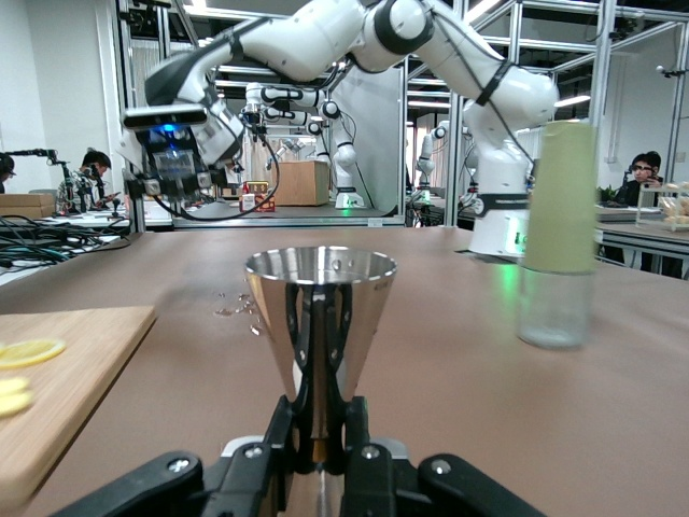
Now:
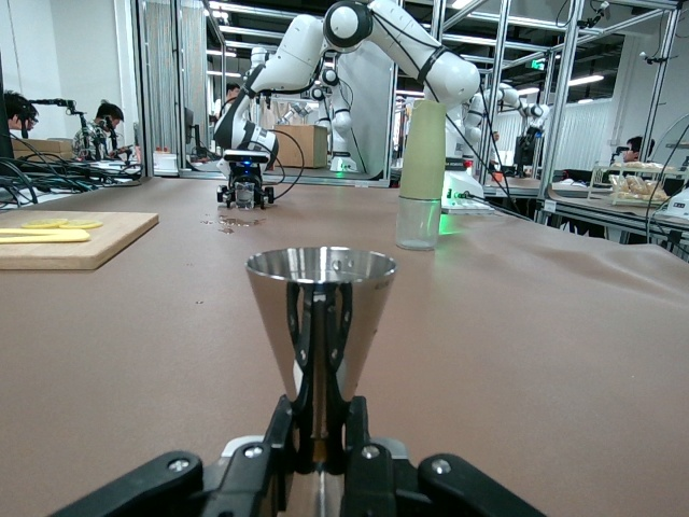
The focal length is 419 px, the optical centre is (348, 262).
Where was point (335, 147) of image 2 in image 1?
[339, 182]
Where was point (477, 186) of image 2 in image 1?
hidden
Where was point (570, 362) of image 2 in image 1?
out of view
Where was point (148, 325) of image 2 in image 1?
out of view
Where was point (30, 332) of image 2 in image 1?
out of view
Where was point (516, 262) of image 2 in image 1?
out of view
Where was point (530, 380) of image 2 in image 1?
out of view
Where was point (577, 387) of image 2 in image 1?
out of view
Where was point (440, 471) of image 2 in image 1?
on the gripper
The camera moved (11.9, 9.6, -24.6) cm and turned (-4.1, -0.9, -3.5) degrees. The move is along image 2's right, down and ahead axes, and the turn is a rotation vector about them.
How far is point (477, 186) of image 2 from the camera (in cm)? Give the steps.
In image 1: hidden, so can't triangulate
Depth by eye: about 119.6 cm
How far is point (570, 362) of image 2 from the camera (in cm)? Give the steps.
In image 1: out of view, so can't triangulate
Depth by eye: about 32.7 cm
